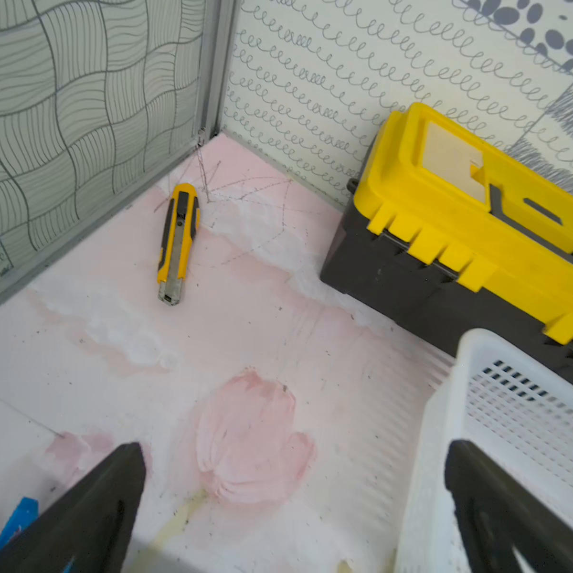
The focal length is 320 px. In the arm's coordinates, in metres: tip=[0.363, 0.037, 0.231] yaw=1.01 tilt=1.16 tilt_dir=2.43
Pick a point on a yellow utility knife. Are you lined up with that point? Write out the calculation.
Yellow utility knife: pixel (177, 242)
Where the gripper would land if it went straight down: (209, 517)
Offset right in the image ≈ -0.078 m
Offset up in the image ≈ 0.238 m
Image right, in the arm's axes = (cos(yaw), sin(yaw)) = (cos(1.01), sin(1.01)) = (0.532, 0.847)
Image up, in the arm's axes = (-sin(yaw), cos(yaw)) = (-0.847, 0.532)
Move = offset right × image right + offset up × image up = -0.078 × (0.532, 0.847) + 0.238 × (-0.847, 0.532) = (-0.243, 0.061) m
New position = tip + move = (0.363, 0.037) + (-0.243, 0.061) = (0.120, 0.098) m
Length of the move = √((-0.243)² + 0.061²) = 0.251 m
Lined up (within 0.02 m)? 0.251 ≥ 0.02, so no
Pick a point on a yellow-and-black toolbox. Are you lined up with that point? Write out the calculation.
Yellow-and-black toolbox: pixel (512, 223)
Where the gripper would land if it went straight down: (209, 517)
Offset right in the image ≈ 0.217 m
Offset up in the image ≈ 0.199 m
Image right, in the arm's axes = (cos(yaw), sin(yaw)) = (cos(1.01), sin(1.01)) = (0.532, 0.847)
Image up, in the arm's axes = (-sin(yaw), cos(yaw)) = (-0.847, 0.532)
Move = offset right × image right + offset up × image up = 0.217 × (0.532, 0.847) + 0.199 × (-0.847, 0.532) = (-0.053, 0.290) m
New position = tip + move = (0.363, 0.037) + (-0.053, 0.290) = (0.310, 0.327) m
Length of the move = √((-0.053)² + 0.290²) = 0.295 m
Lined up (within 0.02 m)? 0.295 ≥ 0.02, so no
